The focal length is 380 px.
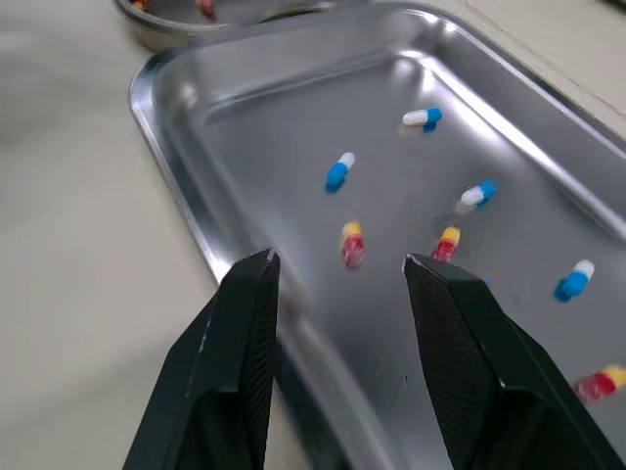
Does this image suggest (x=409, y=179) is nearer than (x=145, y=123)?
No

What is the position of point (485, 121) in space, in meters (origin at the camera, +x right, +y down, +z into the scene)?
(0.103, -0.069, 0.226)

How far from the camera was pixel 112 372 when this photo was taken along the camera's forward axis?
0.428ft

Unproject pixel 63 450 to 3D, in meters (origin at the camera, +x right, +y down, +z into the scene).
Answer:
(-0.077, 0.066, 0.116)

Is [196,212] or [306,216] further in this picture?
[306,216]

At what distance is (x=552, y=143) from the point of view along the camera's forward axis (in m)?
0.208

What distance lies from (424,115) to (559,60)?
5.71 inches

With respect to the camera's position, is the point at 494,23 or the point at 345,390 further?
the point at 494,23

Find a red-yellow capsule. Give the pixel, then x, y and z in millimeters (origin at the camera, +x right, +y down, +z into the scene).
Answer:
(352, 245), at (17, 3, 162)

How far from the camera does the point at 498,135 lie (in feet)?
0.724

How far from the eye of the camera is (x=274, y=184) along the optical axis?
18.4 cm

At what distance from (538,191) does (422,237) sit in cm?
7.7

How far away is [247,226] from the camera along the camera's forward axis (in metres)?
0.164

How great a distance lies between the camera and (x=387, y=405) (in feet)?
0.434

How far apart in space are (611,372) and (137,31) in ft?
0.969

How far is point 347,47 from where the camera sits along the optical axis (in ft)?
0.772

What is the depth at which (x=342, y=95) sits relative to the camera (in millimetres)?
224
